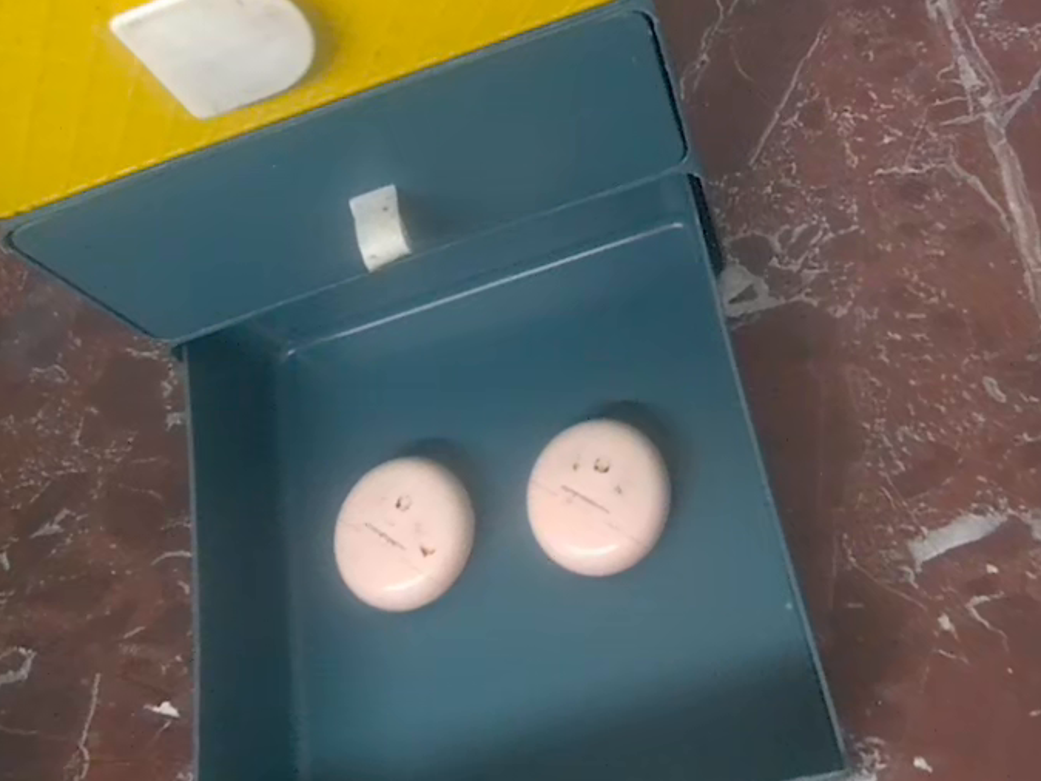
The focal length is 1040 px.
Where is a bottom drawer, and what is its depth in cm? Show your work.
Location: (606, 707)
Opposite edges: (197, 627), (763, 475)
Apparent span = sqrt((763 - 197)**2 + (627 - 475)**2) = 586 px
Actual span ~ 19.0 cm
Distance from the camera = focal length * actual span / apparent span = 1040 * 19.0 / 586 = 33.7 cm
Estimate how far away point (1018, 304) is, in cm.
37.3
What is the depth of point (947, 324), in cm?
37.6
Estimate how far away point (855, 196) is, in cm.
40.5
